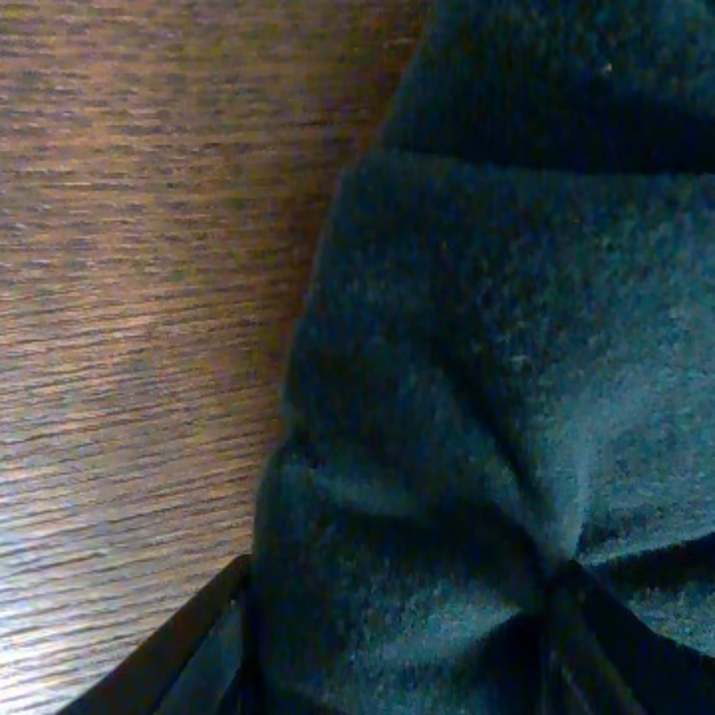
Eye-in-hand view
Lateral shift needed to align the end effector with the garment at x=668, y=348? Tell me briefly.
About 40 mm right.

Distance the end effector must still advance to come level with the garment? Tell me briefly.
18 mm ahead.

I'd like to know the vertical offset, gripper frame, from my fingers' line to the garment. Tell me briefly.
About 31 mm up.

